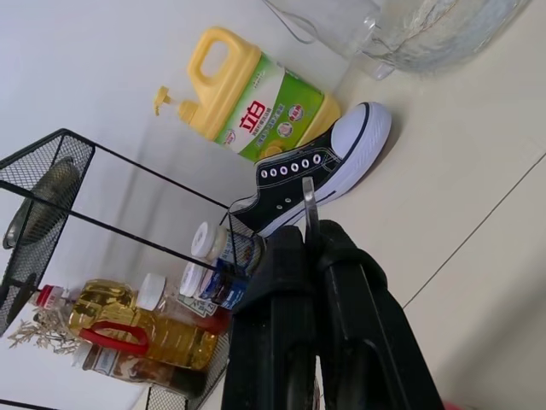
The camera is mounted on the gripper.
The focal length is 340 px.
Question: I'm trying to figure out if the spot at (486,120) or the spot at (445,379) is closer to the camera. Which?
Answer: the spot at (445,379)

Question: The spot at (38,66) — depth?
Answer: approx. 49.6 centimeters

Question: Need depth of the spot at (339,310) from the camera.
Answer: approx. 6.1 centimeters

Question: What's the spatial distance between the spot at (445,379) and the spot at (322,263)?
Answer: approx. 18.9 centimeters

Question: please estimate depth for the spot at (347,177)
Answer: approx. 36.6 centimeters

